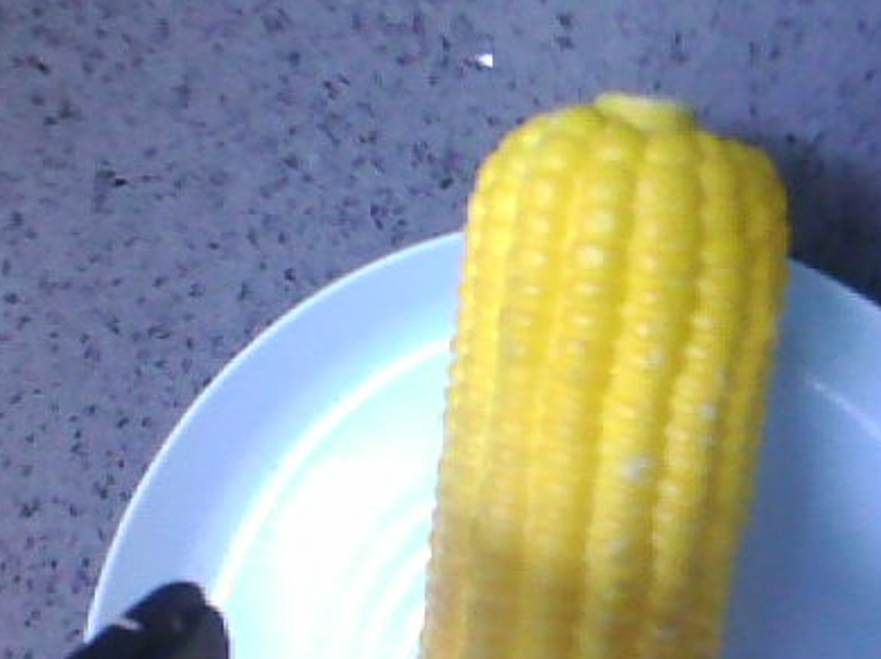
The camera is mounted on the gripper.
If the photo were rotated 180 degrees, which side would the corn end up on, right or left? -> left
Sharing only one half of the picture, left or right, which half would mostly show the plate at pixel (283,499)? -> left
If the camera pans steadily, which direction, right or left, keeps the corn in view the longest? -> right
